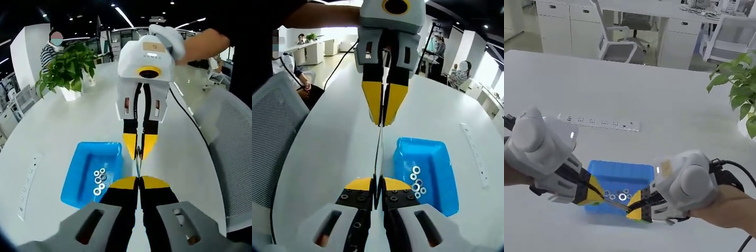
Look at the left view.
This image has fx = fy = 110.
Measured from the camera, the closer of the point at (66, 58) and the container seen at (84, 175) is the container seen at (84, 175).
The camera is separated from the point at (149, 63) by 4.0 in.
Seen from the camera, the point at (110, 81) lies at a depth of 30.4 in.
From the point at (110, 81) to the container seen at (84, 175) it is 27.2 in.
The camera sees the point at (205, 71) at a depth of 136.9 in.
